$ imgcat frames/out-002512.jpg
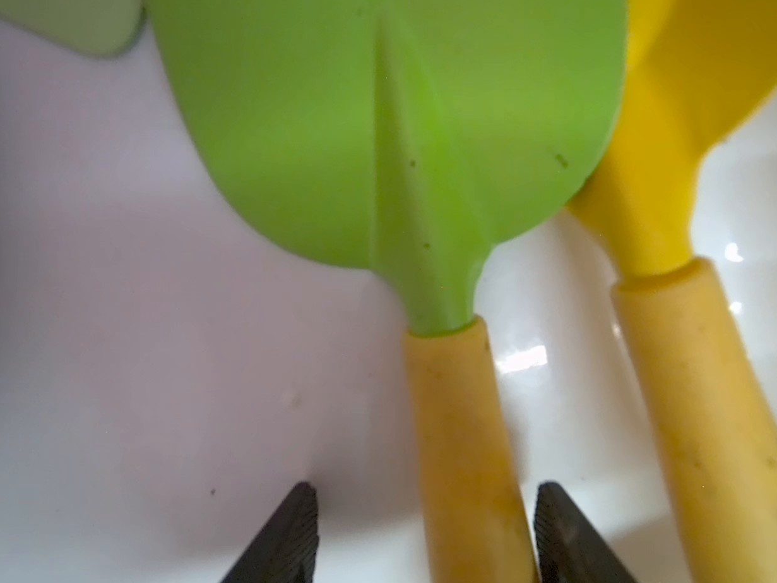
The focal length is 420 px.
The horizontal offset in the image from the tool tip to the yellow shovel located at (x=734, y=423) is 5 cm right.
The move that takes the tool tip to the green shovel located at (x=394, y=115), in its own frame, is 0 cm left, 8 cm up and 1 cm forward.
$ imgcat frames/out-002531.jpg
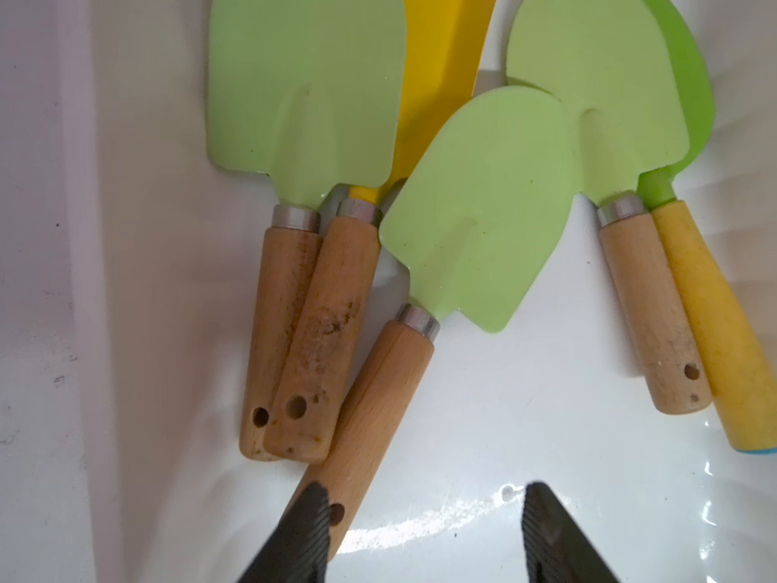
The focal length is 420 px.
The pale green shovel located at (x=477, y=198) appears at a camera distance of 18 cm.
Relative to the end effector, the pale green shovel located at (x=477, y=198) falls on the right.
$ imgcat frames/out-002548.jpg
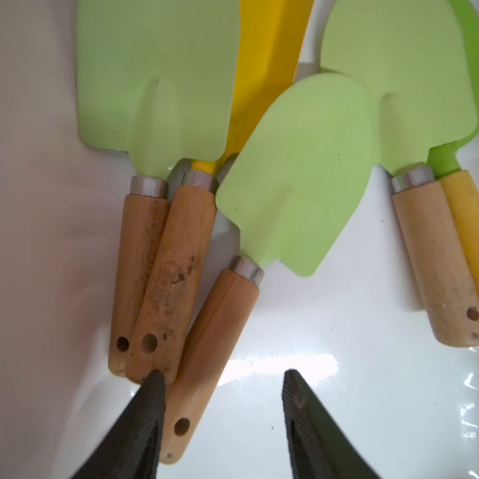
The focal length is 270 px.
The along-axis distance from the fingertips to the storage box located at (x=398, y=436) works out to 3 cm.
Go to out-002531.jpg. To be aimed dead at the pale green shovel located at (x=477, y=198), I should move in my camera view up.
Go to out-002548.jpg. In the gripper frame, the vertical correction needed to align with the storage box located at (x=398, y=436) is 9 cm down.
